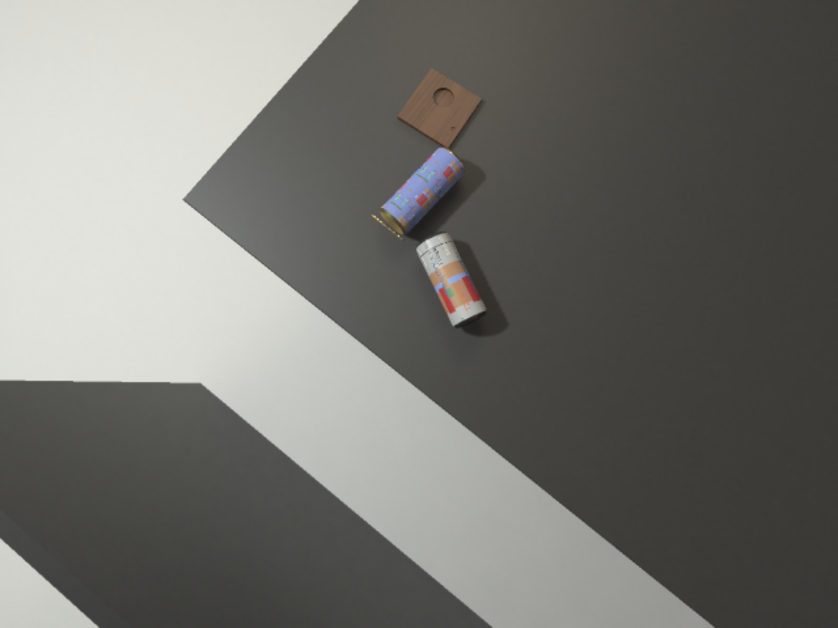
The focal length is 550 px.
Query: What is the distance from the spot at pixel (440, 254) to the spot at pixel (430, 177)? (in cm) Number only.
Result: 11
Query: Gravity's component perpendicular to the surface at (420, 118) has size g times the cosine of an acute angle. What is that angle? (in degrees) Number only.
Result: 0
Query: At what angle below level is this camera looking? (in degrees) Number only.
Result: 83
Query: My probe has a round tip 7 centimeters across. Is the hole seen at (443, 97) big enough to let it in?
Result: No.
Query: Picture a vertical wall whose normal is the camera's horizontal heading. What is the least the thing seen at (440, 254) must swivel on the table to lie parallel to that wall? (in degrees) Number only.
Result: 65
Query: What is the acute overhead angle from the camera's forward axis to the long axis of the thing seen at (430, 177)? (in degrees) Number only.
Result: 42
